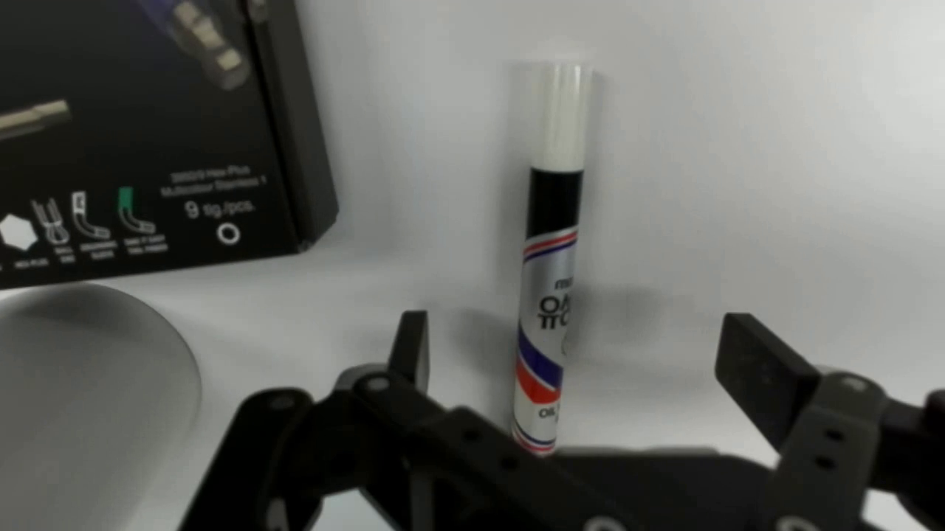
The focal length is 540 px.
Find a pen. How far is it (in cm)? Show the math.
Location: (550, 295)
Opposite edges: (522, 257), (575, 261)
Size in the image = √((575 - 522)² + (261 - 257)²) = 53 px
Physical size ≈ 1.5 cm
Depth = focal length · physical size / size in the image = 540 · 1.5 / 53 = 15.3 cm
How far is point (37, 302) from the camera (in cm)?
15.7
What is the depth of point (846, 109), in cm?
15.7
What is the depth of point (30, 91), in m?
0.118
